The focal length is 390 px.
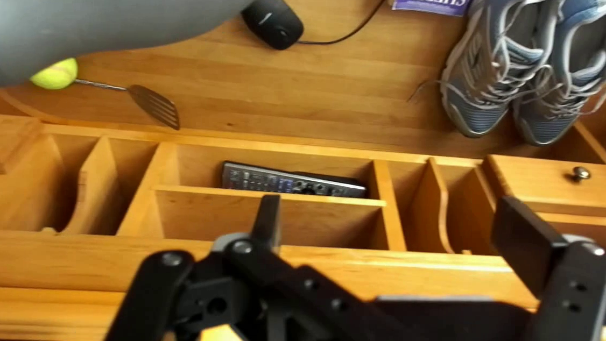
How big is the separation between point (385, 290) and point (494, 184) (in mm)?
252

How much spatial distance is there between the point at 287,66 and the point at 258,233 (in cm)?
51.3

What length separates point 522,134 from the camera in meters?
0.636

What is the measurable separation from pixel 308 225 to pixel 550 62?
1.280 ft

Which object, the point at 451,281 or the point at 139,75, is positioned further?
the point at 139,75

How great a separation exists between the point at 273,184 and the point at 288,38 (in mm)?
207

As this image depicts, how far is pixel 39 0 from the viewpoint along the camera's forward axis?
0.153 meters

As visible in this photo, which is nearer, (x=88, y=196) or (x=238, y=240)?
(x=238, y=240)

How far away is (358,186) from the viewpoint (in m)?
0.518

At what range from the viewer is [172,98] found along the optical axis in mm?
645

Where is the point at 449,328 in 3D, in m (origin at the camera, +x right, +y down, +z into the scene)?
(0.032, 0.034, 0.086)

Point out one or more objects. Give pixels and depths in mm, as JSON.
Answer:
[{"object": "drawer", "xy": [545, 181], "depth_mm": 488}]

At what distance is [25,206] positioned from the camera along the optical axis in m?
0.457

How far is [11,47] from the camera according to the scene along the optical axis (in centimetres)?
15.6

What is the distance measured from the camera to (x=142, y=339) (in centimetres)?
8.1

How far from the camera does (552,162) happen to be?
20.43 inches

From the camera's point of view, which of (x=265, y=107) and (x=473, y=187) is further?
(x=265, y=107)

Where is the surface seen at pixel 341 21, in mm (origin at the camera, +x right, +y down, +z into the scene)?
(55, -213, 559)
